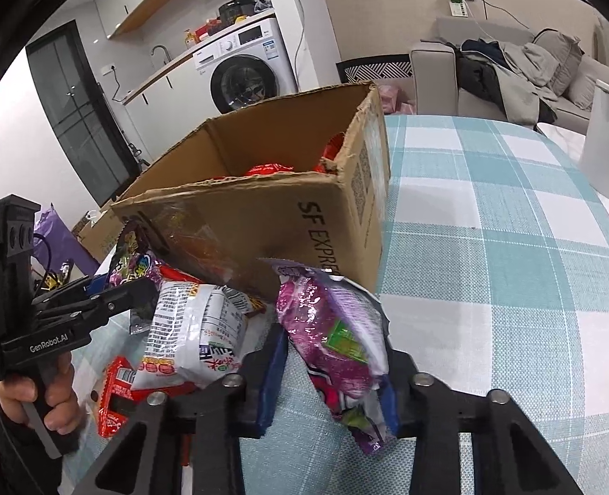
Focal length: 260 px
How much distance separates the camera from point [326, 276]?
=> Around 11cm.
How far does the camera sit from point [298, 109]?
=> Around 27cm.
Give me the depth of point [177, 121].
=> Around 222cm.
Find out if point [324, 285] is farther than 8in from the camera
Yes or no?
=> No.
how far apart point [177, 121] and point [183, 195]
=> Around 274cm.
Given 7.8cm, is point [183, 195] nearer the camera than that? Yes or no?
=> No.
